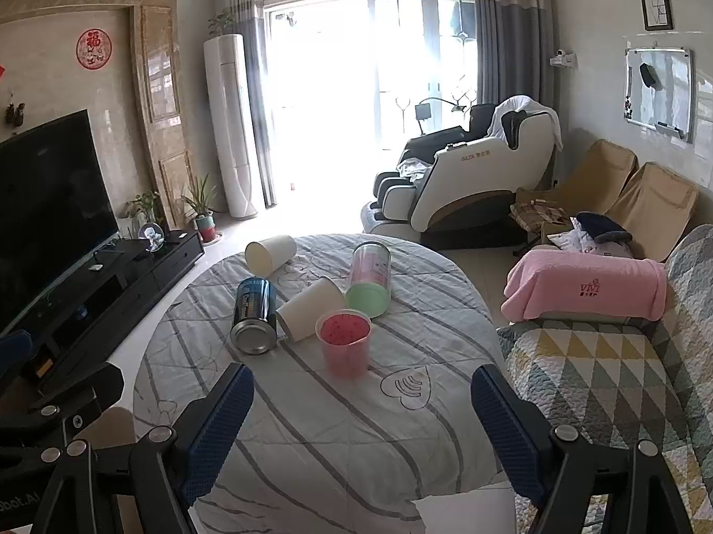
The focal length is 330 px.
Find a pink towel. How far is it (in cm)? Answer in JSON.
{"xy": [549, 280], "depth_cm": 85.6}
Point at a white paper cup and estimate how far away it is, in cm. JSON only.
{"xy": [265, 256], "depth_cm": 57.2}
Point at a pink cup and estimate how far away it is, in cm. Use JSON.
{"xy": [344, 332], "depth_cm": 40.9}
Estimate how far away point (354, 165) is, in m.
3.177
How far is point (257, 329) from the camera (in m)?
0.408
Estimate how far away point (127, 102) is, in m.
1.552
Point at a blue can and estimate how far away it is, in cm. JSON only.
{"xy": [253, 335], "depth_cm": 41.2}
